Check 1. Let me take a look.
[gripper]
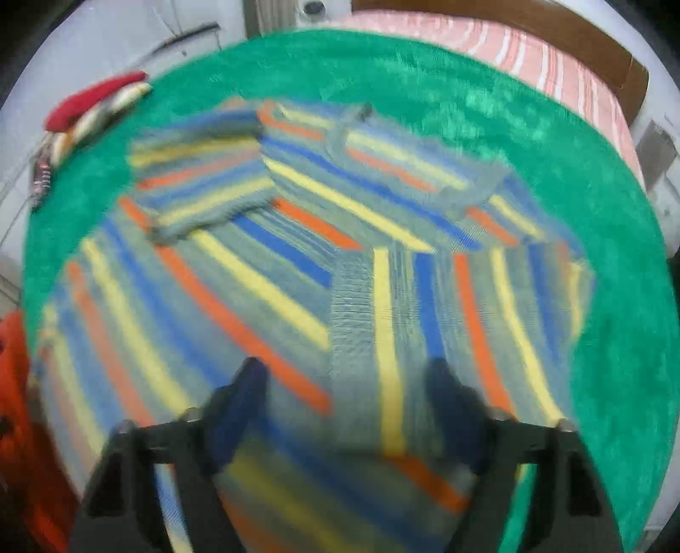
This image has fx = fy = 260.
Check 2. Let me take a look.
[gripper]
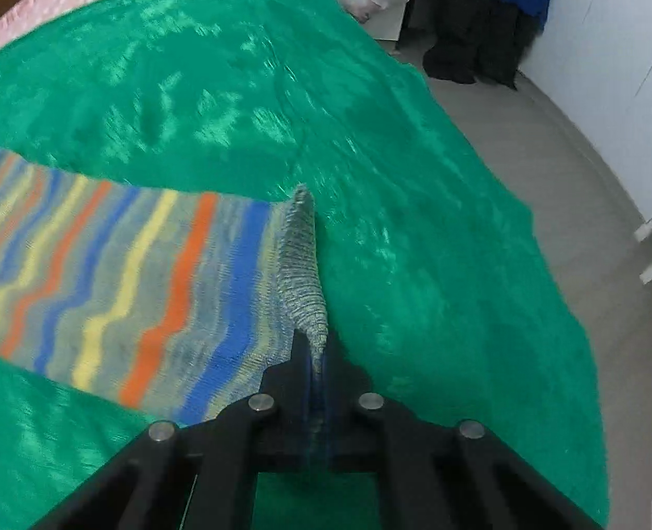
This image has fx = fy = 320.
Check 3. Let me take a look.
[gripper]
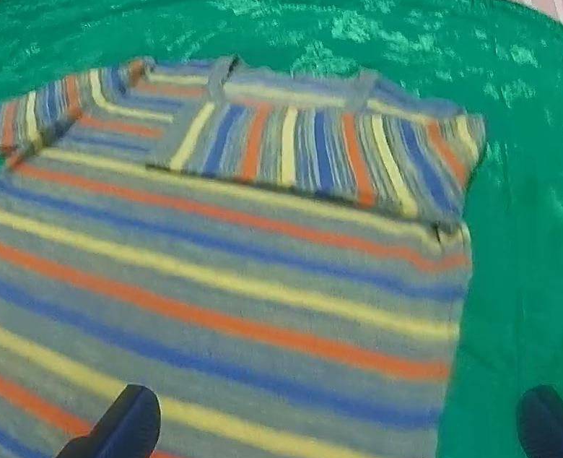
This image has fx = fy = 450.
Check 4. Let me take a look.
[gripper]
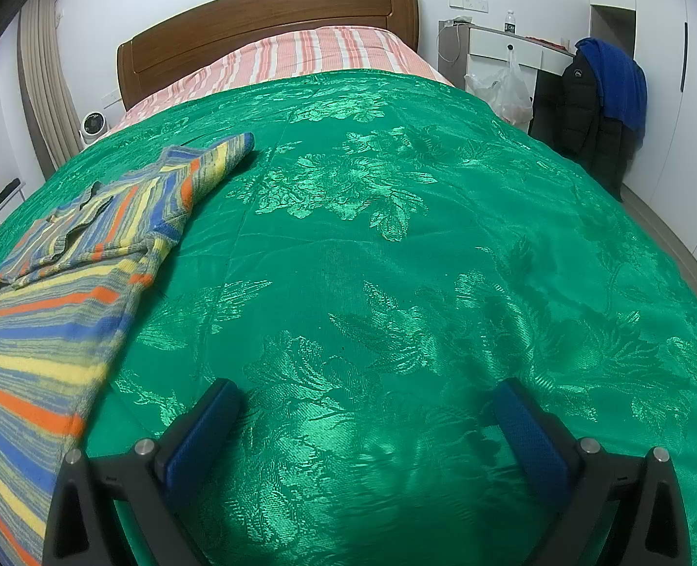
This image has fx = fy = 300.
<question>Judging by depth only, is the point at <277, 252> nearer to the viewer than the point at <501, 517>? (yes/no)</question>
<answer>no</answer>
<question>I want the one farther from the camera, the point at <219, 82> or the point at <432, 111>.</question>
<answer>point at <219, 82></answer>
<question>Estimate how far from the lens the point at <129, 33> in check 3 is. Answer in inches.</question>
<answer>22.9</answer>
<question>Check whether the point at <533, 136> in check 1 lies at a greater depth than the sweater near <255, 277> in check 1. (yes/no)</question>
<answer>yes</answer>
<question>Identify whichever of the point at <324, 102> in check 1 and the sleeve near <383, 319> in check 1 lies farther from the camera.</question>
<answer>point at <324, 102> in check 1</answer>
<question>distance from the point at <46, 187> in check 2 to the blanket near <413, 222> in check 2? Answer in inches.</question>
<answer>9.8</answer>
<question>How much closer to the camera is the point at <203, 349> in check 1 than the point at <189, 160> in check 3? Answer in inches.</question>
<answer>8.6</answer>
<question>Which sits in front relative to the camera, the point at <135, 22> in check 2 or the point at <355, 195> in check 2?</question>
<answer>point at <355, 195> in check 2</answer>
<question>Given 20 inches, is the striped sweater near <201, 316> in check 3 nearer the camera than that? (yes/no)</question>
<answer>yes</answer>
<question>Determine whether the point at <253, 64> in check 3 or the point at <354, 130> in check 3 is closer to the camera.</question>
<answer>point at <354, 130> in check 3</answer>
